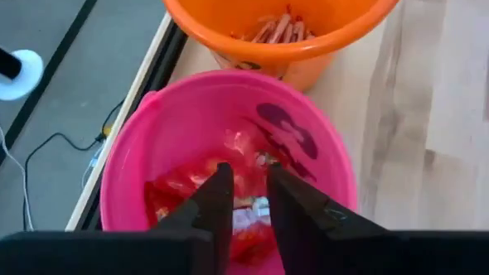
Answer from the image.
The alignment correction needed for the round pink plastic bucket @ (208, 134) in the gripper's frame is 2.6 centimeters left and 2.9 centimeters down.
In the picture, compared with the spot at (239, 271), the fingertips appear higher.
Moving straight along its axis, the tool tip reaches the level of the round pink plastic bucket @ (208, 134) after 12.1 centimeters.
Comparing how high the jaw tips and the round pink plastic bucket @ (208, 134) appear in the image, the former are lower.
